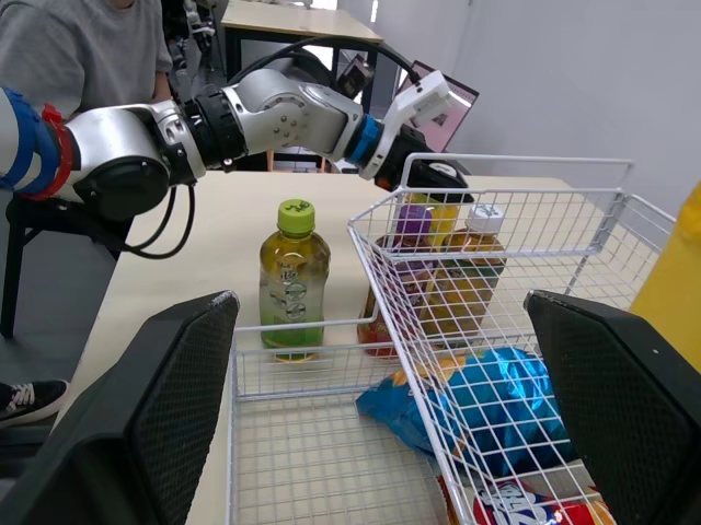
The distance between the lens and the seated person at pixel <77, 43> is 0.90 m.
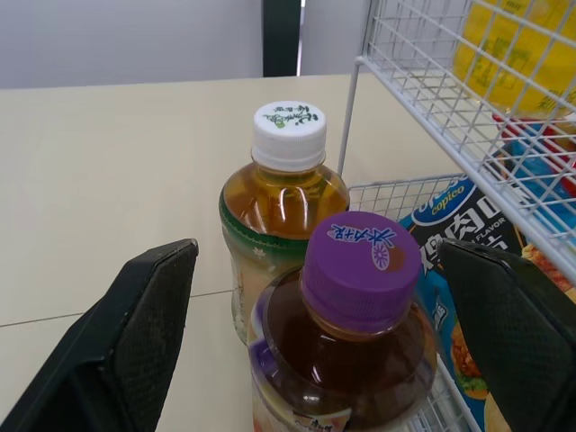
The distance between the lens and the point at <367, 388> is 0.09 m.
